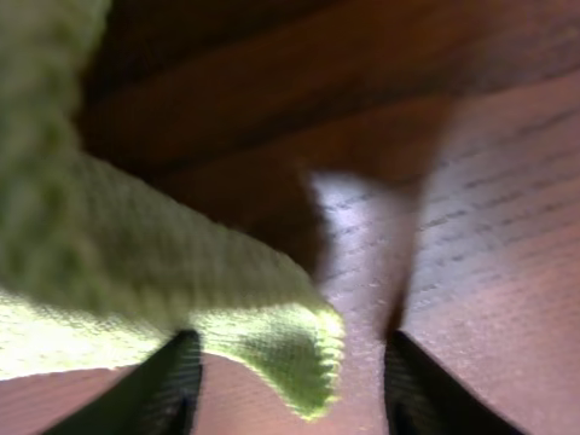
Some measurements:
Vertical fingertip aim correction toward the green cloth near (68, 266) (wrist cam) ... up
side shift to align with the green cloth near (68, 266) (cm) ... left: 3.8
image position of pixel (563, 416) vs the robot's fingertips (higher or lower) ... lower
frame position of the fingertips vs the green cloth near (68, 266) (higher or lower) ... lower
